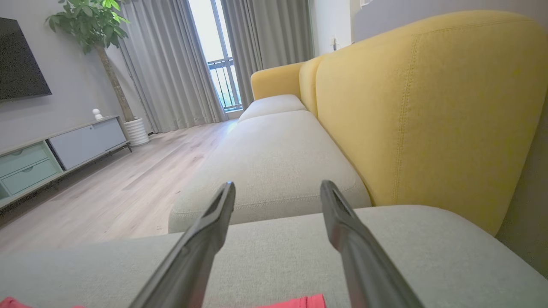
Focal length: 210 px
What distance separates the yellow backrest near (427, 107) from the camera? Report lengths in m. 0.383 m
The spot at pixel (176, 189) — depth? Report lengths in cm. 148.9 cm
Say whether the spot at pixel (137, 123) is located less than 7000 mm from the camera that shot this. Yep
